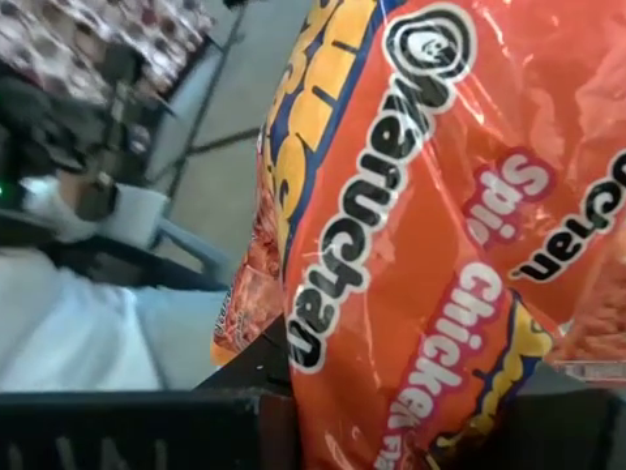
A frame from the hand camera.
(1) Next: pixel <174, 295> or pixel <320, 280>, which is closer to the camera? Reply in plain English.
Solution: In the depth comparison of pixel <174, 295> and pixel <320, 280>, the closer one is pixel <320, 280>.
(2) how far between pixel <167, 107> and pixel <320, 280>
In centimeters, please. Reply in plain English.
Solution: The straight-line distance between pixel <167, 107> and pixel <320, 280> is 299.6 cm.
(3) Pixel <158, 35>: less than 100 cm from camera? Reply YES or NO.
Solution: NO
